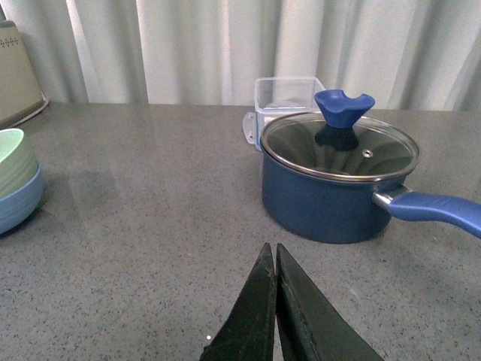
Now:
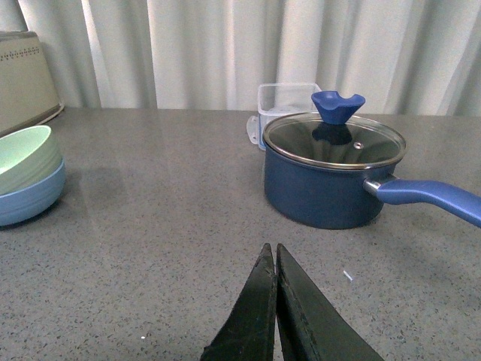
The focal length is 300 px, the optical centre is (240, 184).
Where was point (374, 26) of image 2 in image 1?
[379, 16]
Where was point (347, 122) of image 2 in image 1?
[354, 125]
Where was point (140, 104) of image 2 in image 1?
[130, 98]
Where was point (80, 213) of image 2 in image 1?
[60, 226]
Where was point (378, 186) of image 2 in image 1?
[389, 201]
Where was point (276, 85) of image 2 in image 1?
[275, 79]
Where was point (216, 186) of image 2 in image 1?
[209, 192]
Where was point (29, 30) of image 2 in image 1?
[7, 19]
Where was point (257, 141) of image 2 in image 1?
[254, 141]
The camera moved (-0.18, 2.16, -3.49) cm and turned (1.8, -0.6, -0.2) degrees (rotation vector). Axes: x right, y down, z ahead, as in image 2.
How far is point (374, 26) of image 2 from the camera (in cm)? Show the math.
Same point in image 1: (379, 16)
Lens distortion: small
Without the rotation = (379, 16) rotated by (-1.8, 0.6, 0.2) degrees = (381, 28)
Shift in x = 381 - 374 = 7 px, too small to triangulate
Depth: about 63.8 cm
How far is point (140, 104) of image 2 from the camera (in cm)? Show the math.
Same point in image 1: (130, 98)
Lens distortion: small
Without the rotation = (130, 98) rotated by (-1.8, 0.6, 0.2) degrees = (135, 108)
Shift in x = 135 - 140 = -5 px, too small to triangulate
Depth: about 78.9 cm
